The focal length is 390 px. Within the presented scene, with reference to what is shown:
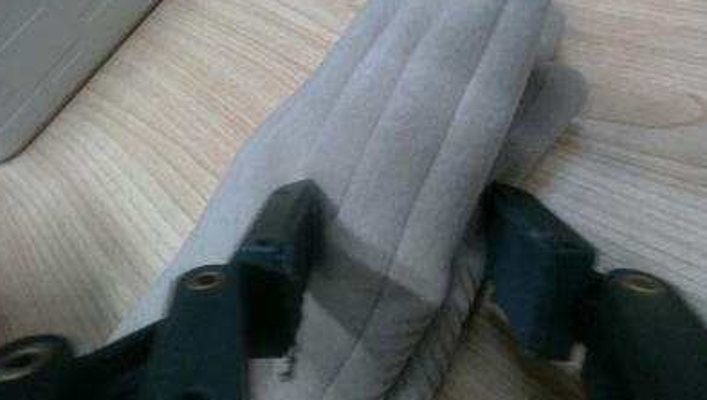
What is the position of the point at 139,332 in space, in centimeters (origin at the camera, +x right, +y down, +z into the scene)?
(-3.5, 2.2, 6.4)

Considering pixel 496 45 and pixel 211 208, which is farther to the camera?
pixel 211 208

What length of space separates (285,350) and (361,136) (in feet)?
0.166

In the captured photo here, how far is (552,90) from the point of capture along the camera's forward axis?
101 mm

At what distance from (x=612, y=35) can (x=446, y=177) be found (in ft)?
0.282

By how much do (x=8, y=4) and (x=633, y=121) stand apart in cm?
27.5

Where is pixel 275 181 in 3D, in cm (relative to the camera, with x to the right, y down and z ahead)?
(-2.5, -0.6, 12.4)

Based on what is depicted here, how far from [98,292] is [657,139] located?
7.91 inches

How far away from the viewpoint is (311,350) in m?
0.091

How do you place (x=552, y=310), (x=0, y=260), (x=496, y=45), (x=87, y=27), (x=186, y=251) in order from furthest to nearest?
(x=87, y=27), (x=0, y=260), (x=186, y=251), (x=496, y=45), (x=552, y=310)

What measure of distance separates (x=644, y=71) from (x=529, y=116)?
1.81 inches

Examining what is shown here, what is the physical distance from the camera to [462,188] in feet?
0.281

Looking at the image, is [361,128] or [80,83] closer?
[361,128]

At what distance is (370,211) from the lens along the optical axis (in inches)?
3.52

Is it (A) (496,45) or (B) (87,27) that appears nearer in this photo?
(A) (496,45)

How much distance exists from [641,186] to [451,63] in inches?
2.40

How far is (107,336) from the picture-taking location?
0.146 m

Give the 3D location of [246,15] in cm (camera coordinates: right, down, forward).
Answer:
(-5.6, -9.7, 20.4)

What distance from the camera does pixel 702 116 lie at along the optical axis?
102 mm

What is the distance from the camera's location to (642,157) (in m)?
0.104

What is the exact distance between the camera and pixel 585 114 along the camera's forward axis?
10.9 centimetres

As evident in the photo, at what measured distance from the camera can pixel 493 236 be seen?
3.41 inches

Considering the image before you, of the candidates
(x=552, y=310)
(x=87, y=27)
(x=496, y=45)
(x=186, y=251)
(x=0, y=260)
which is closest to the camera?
(x=552, y=310)
